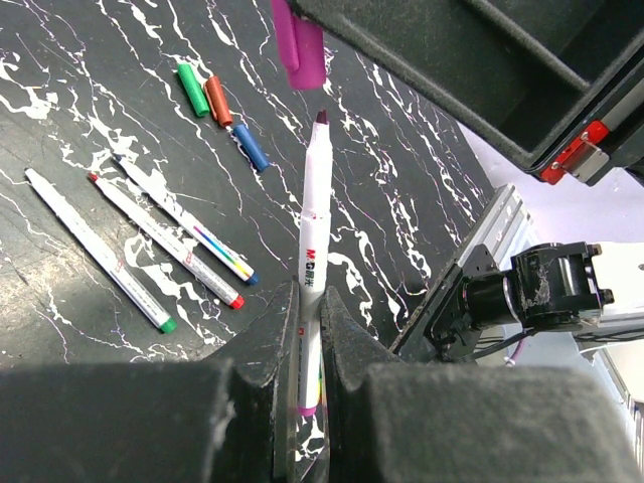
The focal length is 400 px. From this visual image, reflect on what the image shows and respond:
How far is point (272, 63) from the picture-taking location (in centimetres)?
39.4

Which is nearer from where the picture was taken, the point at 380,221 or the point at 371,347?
the point at 371,347

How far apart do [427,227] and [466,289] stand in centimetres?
8.8

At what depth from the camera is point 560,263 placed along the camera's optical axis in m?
0.390

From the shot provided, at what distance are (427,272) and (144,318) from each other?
0.319 meters

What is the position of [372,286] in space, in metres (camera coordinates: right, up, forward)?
(0.058, -0.042, 0.398)

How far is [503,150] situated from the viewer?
10.9 centimetres

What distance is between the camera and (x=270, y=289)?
32.1 centimetres

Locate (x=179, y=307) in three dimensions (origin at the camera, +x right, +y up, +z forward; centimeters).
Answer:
(-9.3, -4.3, 27.1)

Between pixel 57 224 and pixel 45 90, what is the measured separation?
92mm

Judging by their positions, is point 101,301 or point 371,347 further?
point 101,301

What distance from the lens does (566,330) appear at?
0.399 meters

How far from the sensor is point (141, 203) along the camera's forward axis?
0.896ft

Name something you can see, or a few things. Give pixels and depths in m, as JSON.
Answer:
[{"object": "white pen", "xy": [313, 231], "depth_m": 0.124}, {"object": "purple cap", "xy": [299, 45], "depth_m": 0.098}]

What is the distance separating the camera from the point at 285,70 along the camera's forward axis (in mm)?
404

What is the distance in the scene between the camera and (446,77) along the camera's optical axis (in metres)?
0.104

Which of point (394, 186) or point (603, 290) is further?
point (394, 186)

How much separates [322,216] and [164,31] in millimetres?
292
